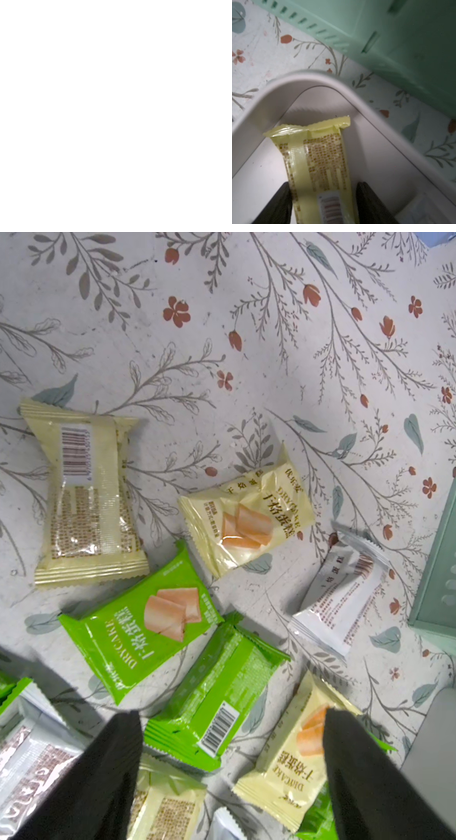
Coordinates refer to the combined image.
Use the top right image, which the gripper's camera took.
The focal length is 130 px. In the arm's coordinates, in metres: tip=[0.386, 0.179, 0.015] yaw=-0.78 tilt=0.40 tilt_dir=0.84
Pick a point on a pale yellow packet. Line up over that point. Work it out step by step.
Pale yellow packet: pixel (320, 161)
Going straight down, the gripper lands at: (327, 188)
Error right in the picture ≈ -0.004 m
Error up in the picture ≈ 0.025 m
Picture right, in the arm's axes = (cos(yaw), sin(yaw)) = (cos(-0.78), sin(-0.78)) = (0.711, -0.703)
Picture up, in the arm's axes = (-sin(yaw), cos(yaw)) = (0.703, 0.711)
Move = error right * picture right + error up * picture up = -0.004 * (0.711, -0.703) + 0.025 * (0.703, 0.711) = (0.015, 0.021) m
New position = tip + move = (0.386, 0.179) + (0.015, 0.021) = (0.401, 0.200) m
Length of the move = sqrt(0.015^2 + 0.021^2) = 0.026 m
Lined up to begin with (within 0.02 m)? 0.026 >= 0.02, so no
